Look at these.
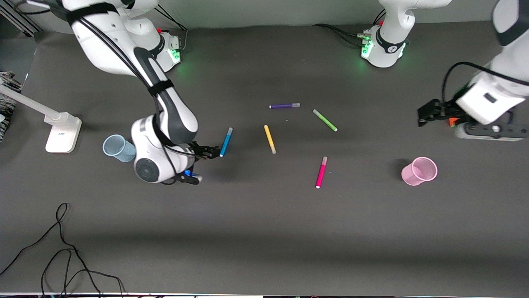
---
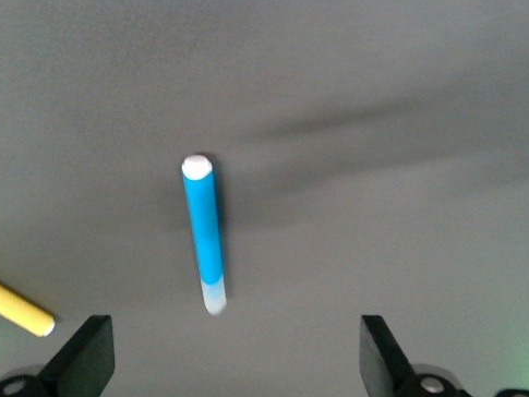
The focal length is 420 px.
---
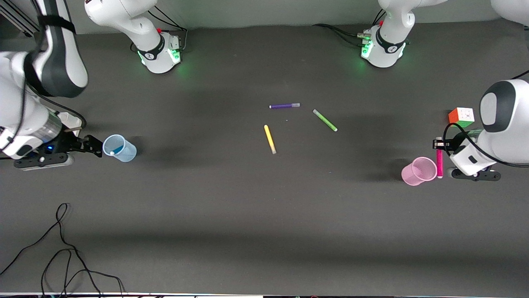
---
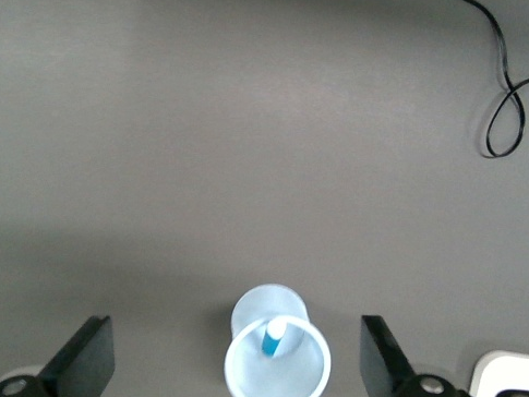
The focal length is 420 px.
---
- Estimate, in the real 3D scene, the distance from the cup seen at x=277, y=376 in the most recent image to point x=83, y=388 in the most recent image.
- 0.322 metres.
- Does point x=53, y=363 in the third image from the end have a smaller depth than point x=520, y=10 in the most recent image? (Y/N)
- Y.
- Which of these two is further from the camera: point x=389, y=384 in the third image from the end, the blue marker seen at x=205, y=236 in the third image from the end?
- The blue marker seen at x=205, y=236 in the third image from the end.
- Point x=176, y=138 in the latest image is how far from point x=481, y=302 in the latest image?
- 0.382 metres.
